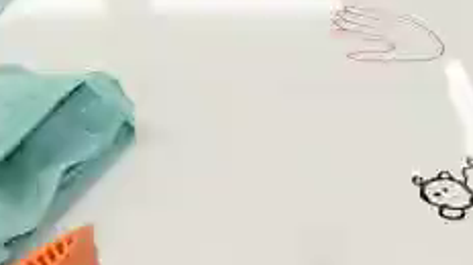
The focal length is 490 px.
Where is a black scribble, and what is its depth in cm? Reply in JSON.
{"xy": [398, 35], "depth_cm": 46.9}
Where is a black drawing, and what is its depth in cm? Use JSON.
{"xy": [453, 194], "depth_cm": 31.2}
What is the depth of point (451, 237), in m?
0.29
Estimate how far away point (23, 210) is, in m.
0.27
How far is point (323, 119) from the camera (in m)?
0.37
